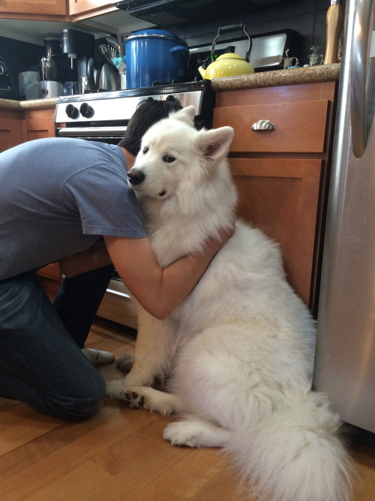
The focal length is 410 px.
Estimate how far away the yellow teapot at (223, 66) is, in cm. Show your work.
Edges: (198, 69), (249, 62)
Actual size ≈ 25.8 cm
Size in pixels = sqrt((249 - 198)^2 + (69 - 62)^2) = 51 px
Distance from the camera = focal length * actual size / size in pixels = 410 * 25.8 / 51 = 207.4 cm
